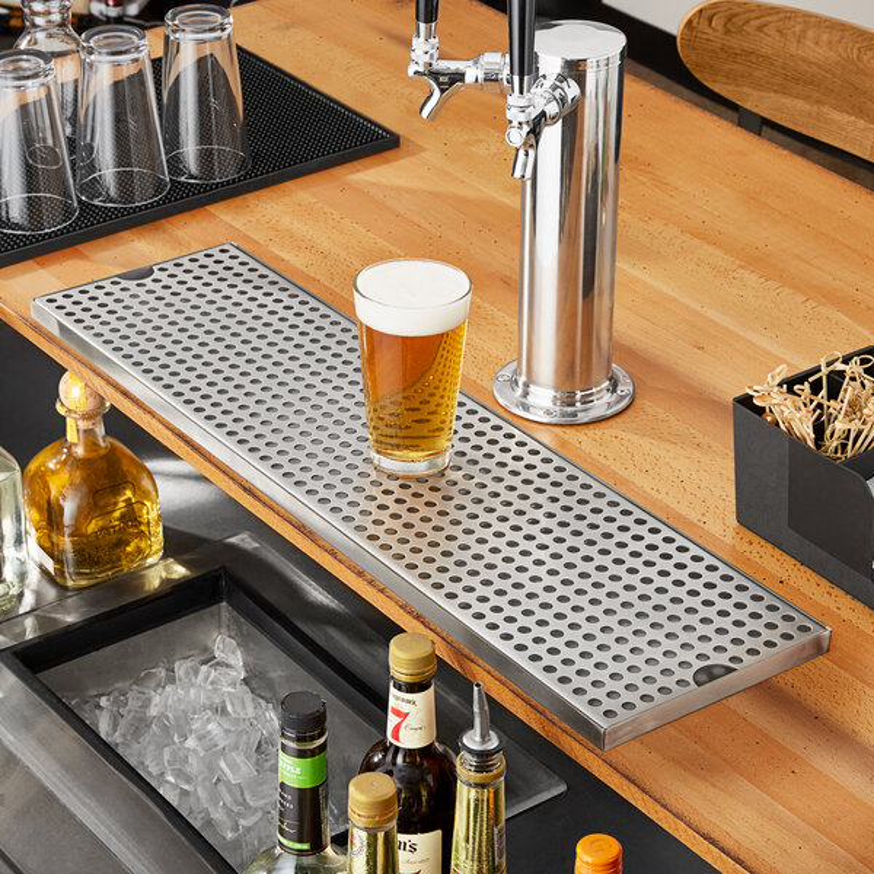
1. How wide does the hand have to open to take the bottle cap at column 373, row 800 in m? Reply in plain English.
I'd estimate 0.03 m.
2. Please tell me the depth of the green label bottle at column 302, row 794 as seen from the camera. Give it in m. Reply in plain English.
That's 1.50 m.
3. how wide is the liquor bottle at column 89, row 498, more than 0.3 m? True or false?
False.
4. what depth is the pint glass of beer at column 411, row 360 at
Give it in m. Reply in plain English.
Maybe 1.60 m.
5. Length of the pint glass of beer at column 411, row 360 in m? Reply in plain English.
Around 0.15 m, longest side.
